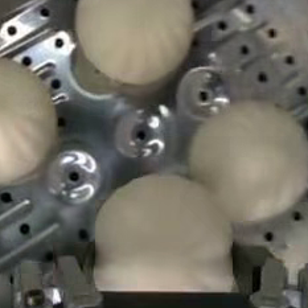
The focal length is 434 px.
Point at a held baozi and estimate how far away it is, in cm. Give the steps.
Position in the image: (162, 234)
Endpoints: (95, 232), (231, 232)
Apparent size = 231 - 95 = 136 px
Real size ≈ 7.1 cm
Depth = focal length * real size / apparent size = 434 * 7.1 / 136 = 22.7 cm
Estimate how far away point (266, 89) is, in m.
0.295
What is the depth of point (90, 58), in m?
0.275
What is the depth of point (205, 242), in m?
0.215
